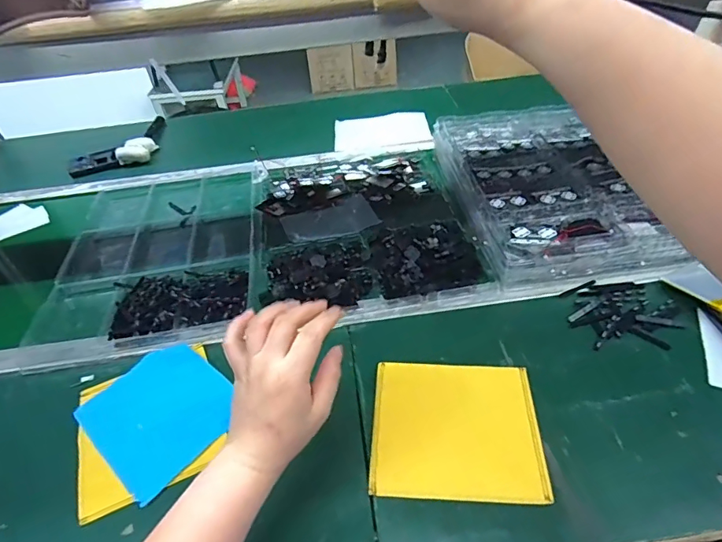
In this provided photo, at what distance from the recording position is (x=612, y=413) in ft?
1.590

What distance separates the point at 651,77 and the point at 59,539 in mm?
609

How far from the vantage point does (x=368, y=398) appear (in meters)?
0.521

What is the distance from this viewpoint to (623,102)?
26.9 centimetres

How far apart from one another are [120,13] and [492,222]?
49.7 centimetres

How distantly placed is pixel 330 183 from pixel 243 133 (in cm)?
33.3

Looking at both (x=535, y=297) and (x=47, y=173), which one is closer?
(x=535, y=297)

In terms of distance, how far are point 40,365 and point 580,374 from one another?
670mm

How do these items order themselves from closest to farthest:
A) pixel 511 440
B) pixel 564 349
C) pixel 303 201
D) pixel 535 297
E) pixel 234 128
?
pixel 511 440, pixel 564 349, pixel 535 297, pixel 303 201, pixel 234 128

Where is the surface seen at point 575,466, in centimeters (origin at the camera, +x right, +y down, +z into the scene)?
(21.0, 19.2, 44.8)

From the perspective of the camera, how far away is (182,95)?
7.995 ft

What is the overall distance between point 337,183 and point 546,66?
22.53 inches

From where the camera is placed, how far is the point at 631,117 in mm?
269

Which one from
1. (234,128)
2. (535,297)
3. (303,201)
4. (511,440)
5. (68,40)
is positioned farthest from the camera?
(234,128)

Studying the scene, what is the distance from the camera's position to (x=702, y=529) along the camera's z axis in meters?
0.399

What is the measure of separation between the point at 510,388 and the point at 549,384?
1.86 inches

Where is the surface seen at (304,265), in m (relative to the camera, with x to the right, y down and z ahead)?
(-0.082, -0.009, 0.656)

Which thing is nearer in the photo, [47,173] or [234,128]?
[234,128]

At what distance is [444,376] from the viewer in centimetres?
53.0

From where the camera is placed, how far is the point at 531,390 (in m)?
0.513

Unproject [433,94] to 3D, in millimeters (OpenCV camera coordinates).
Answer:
(181, -439, 1137)

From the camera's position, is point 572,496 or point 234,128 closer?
point 572,496

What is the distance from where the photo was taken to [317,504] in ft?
1.472
